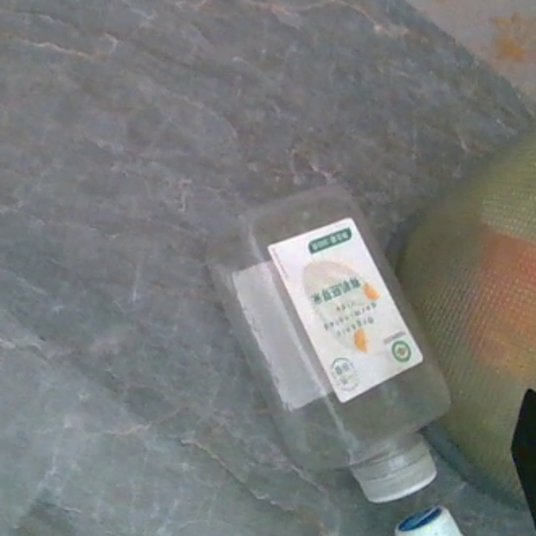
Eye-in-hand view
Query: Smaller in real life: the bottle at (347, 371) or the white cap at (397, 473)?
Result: The white cap
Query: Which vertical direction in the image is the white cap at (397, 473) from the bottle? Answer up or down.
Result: Down
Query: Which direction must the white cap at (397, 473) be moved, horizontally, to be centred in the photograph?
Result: Left
